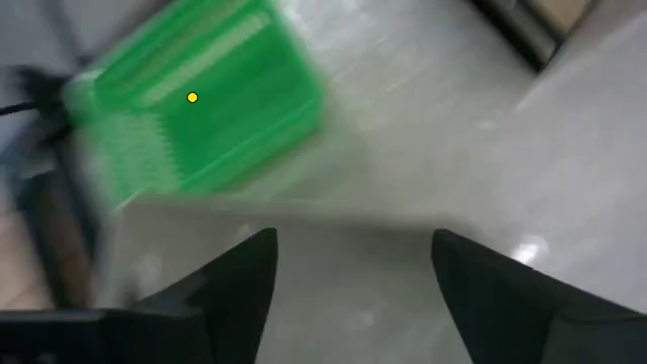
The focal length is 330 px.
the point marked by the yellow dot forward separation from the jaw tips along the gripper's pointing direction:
19 cm
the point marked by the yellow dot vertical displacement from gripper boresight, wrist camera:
up by 3 cm
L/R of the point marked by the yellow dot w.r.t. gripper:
left
